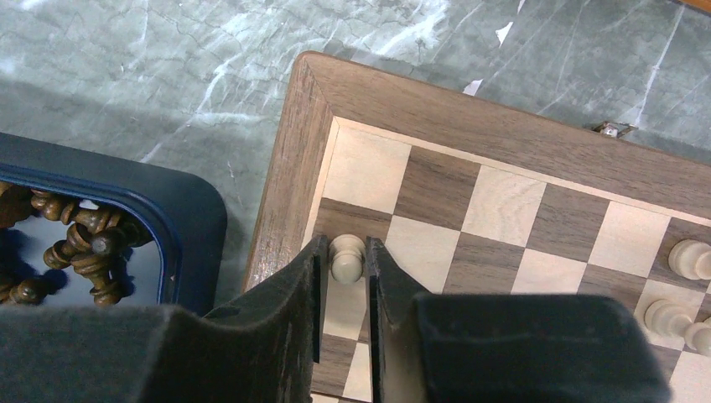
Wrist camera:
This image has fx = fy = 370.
Do you know how far the fingertips are from the navy tray seen at (166, 196)? Use a full sentence. -> The navy tray seen at (166, 196) lies roughly 71 mm from the fingertips.
Do you know how far the fingertips are from the board seen at (511, 203)? Use a full sentence. -> The board seen at (511, 203) lies roughly 73 mm from the fingertips.
